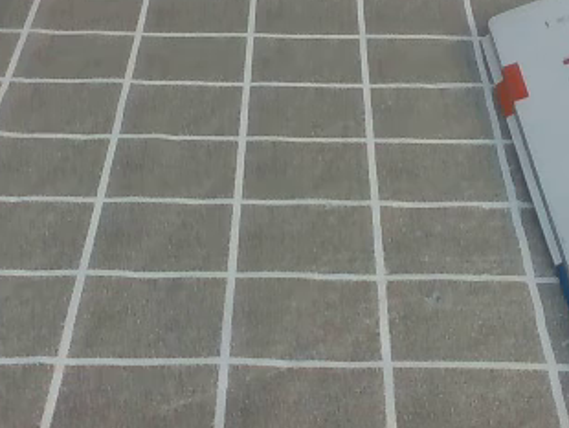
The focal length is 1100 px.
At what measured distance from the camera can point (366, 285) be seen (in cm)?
37.2

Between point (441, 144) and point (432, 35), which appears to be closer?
point (441, 144)

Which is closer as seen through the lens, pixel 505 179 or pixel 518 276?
pixel 518 276

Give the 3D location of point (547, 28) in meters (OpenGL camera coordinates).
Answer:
(0.114, 0.080, -0.484)

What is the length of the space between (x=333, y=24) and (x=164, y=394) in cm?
24.8

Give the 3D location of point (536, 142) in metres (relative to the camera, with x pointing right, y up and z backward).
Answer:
(0.098, 0.028, -0.433)

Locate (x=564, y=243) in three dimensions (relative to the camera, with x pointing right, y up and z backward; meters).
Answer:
(0.098, -0.010, -0.386)

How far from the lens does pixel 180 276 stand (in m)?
0.375

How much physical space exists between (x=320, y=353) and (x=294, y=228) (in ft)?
0.214

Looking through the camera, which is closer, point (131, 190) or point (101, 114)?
point (131, 190)

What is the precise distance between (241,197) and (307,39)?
127mm

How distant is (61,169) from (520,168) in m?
0.177

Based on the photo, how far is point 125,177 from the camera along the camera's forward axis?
0.423m

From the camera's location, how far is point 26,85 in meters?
0.476

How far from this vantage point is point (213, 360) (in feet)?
1.124

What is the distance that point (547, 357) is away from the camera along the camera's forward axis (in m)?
0.345

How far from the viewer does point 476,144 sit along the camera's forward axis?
0.442 metres

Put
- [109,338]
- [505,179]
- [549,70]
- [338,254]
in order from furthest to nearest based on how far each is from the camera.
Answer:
[549,70], [505,179], [338,254], [109,338]

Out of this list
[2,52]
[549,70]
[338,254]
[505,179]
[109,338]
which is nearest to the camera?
[109,338]

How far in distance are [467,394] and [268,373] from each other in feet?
0.198

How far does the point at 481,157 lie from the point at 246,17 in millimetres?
153

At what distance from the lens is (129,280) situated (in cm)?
37.3

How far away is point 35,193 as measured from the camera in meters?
0.413
